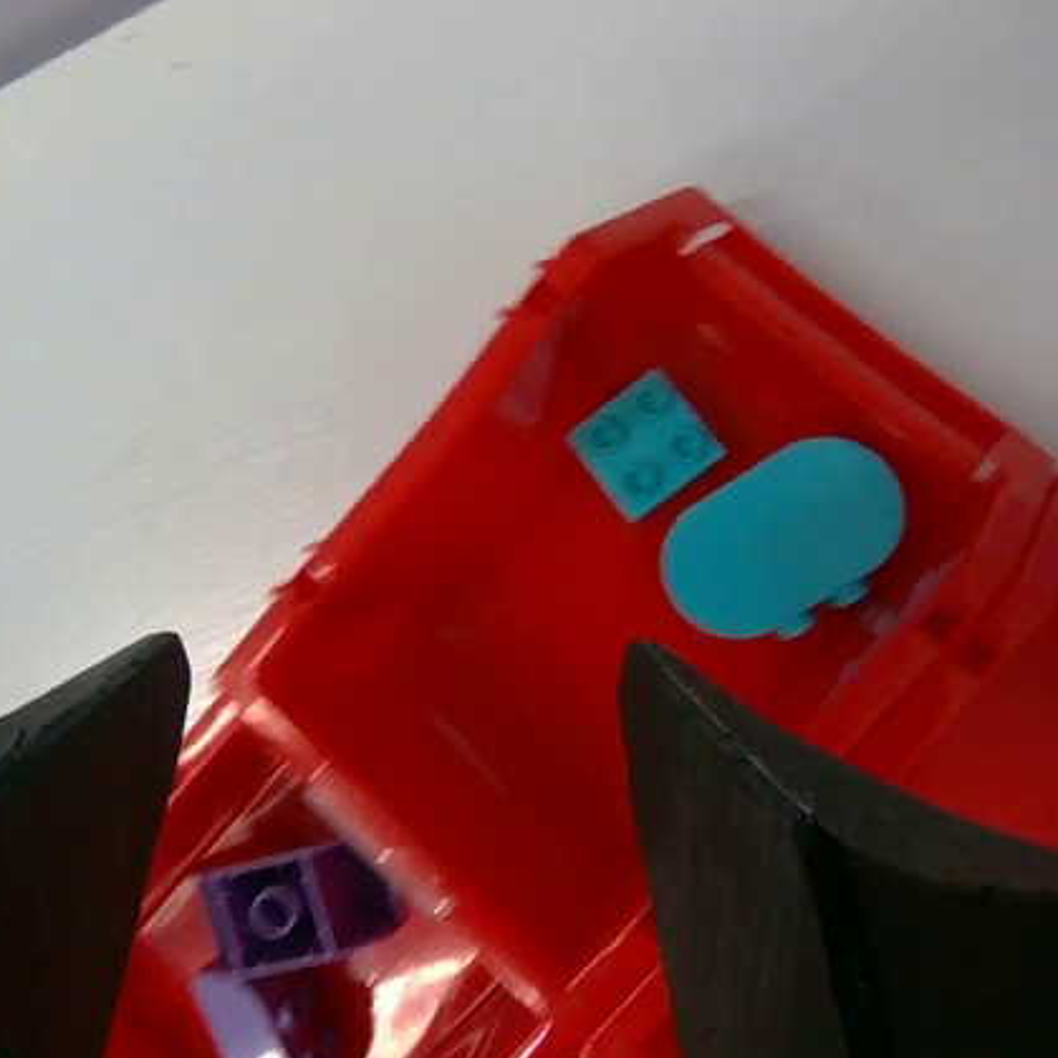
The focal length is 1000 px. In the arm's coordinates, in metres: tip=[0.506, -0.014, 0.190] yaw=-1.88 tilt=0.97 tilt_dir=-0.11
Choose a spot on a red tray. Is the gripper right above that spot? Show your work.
Red tray: pixel (465, 607)
Spot straight below the gripper: (572, 632)
Gap right in the picture ≈ -0.032 m
Gap up in the picture ≈ 0.008 m
Picture right, in the arm's axes = (cos(yaw), sin(yaw)) = (cos(-1.88), sin(-1.88)) = (-0.304, -0.953)
Picture up, in the arm's axes = (-sin(yaw), cos(yaw)) = (0.953, -0.304)
Move = gap right × picture right + gap up × picture up = -0.032 × (-0.304, -0.953) + 0.008 × (0.953, -0.304) = (0.017, 0.028) m
New position = tip + move = (0.506, -0.014) + (0.017, 0.028) = (0.523, 0.014) m
Length of the move = √(0.017² + 0.028²) = 0.033 m
Lined up (within 0.02 m)? 0.033 ≥ 0.02, so no
